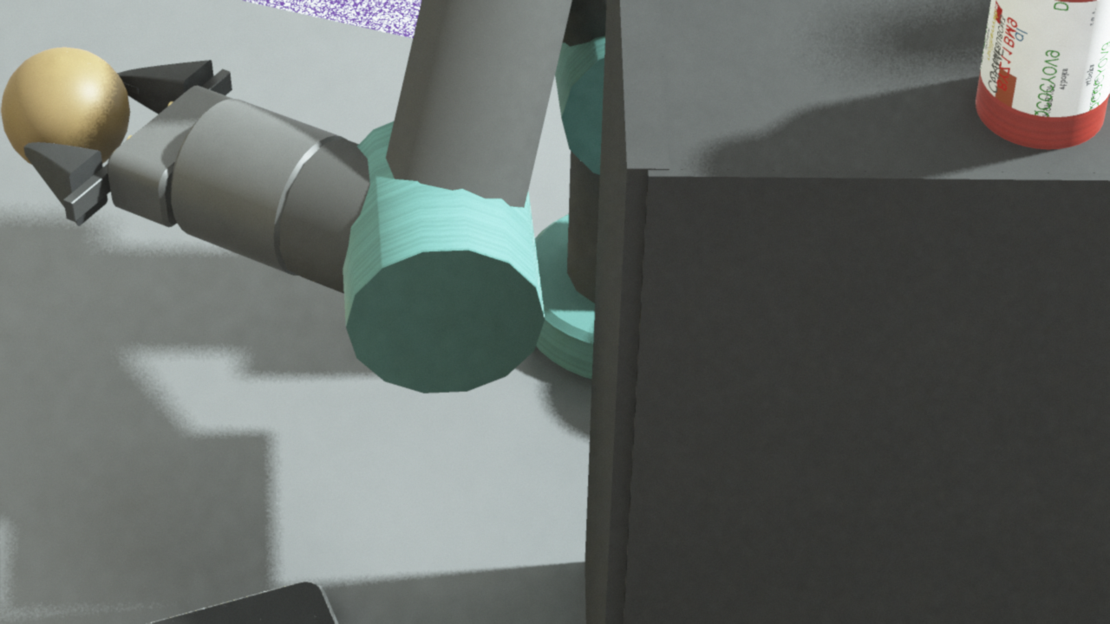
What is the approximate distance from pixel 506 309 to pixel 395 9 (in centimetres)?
158.5

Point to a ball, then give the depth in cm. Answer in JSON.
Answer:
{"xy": [66, 102], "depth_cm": 140.2}

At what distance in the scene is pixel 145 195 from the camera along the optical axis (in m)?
1.373

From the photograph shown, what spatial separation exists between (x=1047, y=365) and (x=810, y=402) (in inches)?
3.56

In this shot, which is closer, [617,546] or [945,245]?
[945,245]

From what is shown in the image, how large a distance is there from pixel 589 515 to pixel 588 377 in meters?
0.174

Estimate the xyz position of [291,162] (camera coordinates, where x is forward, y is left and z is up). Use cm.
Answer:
(133.9, 12.9, 7.3)

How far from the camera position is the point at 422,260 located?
1.273 metres

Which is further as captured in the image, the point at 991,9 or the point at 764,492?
the point at 764,492

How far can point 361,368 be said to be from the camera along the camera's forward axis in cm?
153.2

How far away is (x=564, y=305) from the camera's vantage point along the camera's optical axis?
152.2 cm

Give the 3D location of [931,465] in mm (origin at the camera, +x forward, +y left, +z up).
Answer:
(1071, -147, -60)

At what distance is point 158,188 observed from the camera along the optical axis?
1.364 m

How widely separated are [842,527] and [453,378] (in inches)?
11.40

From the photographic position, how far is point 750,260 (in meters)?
0.997

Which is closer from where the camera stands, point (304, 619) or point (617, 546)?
point (617, 546)

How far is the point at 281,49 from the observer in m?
1.743

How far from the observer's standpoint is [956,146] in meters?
0.984
